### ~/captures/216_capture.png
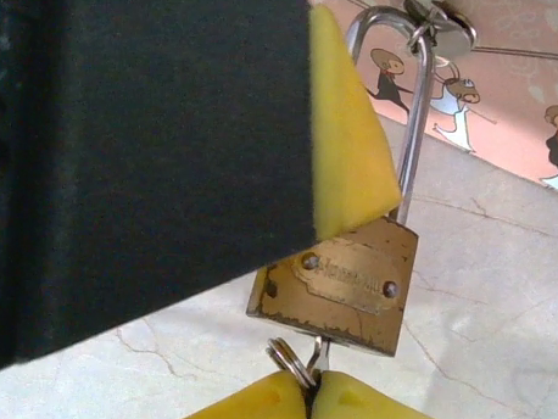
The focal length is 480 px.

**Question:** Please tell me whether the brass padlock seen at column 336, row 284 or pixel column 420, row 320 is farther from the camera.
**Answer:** pixel column 420, row 320

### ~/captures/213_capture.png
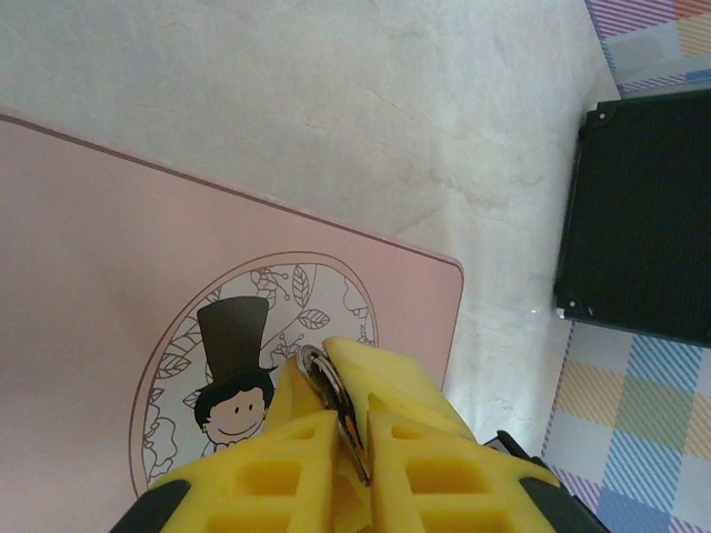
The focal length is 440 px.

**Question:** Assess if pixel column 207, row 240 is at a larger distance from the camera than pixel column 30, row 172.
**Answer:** yep

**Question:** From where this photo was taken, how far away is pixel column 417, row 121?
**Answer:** 34.8 centimeters

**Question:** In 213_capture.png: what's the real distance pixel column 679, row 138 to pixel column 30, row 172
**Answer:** 63.7 centimeters

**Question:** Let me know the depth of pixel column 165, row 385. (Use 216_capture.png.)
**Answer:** 16.0 centimeters

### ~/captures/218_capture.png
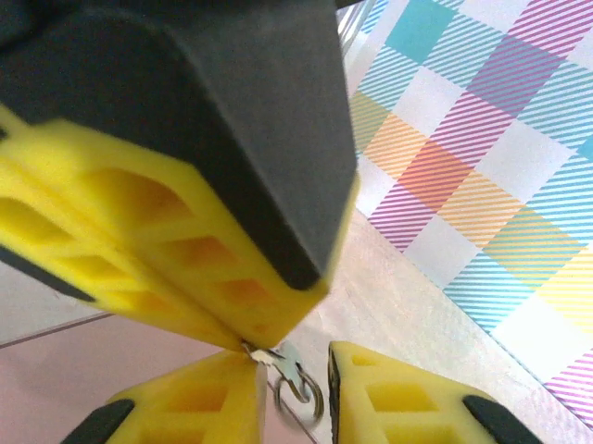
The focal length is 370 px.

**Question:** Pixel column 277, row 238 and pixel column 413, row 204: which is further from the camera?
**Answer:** pixel column 413, row 204

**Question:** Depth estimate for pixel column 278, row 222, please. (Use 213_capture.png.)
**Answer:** 16.2 centimeters

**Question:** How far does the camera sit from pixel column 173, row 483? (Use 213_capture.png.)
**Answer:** 6.3 centimeters

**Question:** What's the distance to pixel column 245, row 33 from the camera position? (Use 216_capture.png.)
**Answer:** 6.2 centimeters

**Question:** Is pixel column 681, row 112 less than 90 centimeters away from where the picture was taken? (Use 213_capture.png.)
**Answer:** yep

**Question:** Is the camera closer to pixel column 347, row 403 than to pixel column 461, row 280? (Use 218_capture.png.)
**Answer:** yep

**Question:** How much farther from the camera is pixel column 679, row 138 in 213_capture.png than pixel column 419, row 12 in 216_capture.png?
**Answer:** 40.5 centimeters

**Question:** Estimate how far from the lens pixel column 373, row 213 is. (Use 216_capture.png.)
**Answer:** 7.5 centimeters

